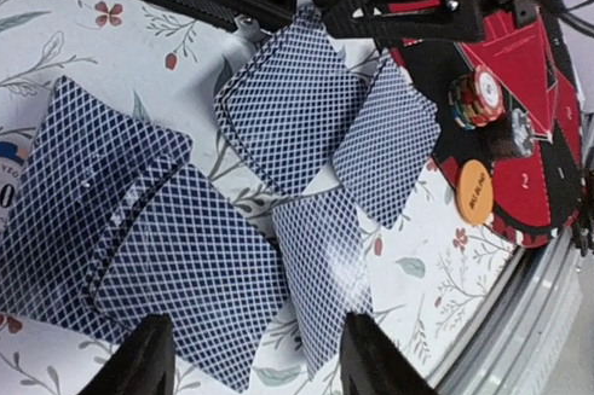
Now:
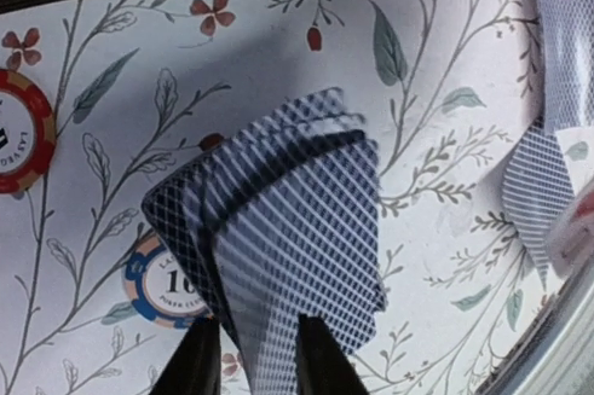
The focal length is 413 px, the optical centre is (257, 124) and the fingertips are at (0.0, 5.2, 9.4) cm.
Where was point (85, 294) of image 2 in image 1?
out of view
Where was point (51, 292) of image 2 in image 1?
out of view
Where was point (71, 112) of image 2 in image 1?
out of view
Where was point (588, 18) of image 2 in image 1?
[420, 135]
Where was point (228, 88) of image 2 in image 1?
[95, 63]
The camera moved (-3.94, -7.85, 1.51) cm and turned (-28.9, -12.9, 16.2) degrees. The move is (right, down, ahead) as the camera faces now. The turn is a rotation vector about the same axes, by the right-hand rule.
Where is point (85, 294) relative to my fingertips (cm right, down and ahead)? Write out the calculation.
Same point in image 1: out of view, so can't triangulate
Estimated depth ≈ 12.7 cm
Right of the camera ≈ -6.0 cm
Down from the camera ≈ 5.9 cm
Offset = (right, down, depth) - fingertips = (-6.0, 5.9, 12.7) - (0.0, 5.2, 9.4) = (-6.0, 0.7, 3.3) cm
Between the fingers? no
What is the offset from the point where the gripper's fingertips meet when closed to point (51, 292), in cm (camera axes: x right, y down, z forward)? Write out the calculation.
Same point in image 1: out of view, so can't triangulate
Estimated depth ≈ 12.4 cm
Right of the camera ≈ -7.2 cm
Down from the camera ≈ 5.9 cm
Offset = (right, down, depth) - fingertips = (-7.2, 5.9, 12.4) - (0.0, 5.2, 9.4) = (-7.2, 0.7, 3.0) cm
Between the fingers? no
